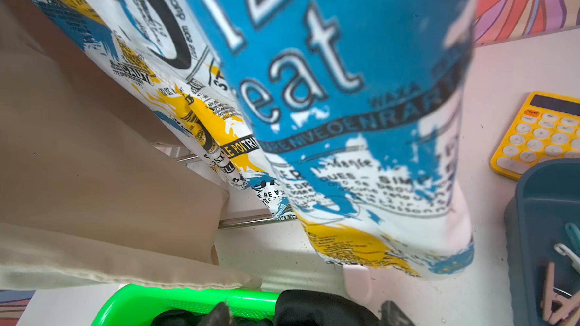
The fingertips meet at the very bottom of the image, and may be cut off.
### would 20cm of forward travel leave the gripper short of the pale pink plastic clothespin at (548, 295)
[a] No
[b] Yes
a

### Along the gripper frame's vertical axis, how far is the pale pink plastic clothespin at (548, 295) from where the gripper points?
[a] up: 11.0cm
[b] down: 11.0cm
b

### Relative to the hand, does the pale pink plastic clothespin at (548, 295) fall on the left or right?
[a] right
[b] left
a

